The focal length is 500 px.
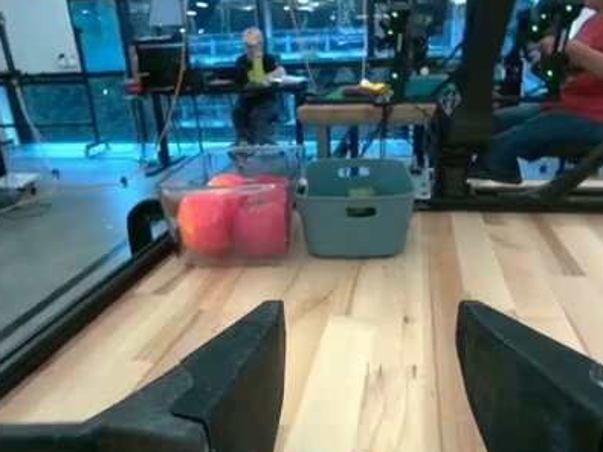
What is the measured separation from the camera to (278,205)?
0.577 m

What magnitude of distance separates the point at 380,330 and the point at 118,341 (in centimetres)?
23.6

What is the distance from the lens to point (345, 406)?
1.138ft

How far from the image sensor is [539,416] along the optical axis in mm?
69

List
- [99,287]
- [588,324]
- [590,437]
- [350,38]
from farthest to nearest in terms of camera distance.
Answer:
[350,38]
[99,287]
[588,324]
[590,437]

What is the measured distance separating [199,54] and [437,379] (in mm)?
4581

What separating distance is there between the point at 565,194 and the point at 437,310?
1.271 ft

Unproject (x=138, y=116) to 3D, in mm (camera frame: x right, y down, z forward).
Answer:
(-1537, -1028, 4783)

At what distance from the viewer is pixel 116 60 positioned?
479.6 centimetres

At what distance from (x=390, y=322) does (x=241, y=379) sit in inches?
15.49

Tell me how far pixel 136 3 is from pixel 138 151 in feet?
4.480

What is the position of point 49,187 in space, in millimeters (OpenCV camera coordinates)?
(-2204, -338, 4446)

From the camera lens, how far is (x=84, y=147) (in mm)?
5189

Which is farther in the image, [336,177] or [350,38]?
[350,38]

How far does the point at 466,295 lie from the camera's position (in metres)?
0.487

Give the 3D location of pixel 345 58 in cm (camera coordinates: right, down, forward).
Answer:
(39.3, -145.8, 435.2)

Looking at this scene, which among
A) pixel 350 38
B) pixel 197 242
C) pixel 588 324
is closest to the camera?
pixel 588 324

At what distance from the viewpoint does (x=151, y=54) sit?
3.892 m

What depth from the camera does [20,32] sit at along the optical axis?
4797 millimetres

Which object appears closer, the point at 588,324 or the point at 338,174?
the point at 588,324

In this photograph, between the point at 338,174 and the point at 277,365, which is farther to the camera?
the point at 338,174

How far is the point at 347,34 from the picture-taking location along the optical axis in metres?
4.291

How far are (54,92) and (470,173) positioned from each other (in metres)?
5.163
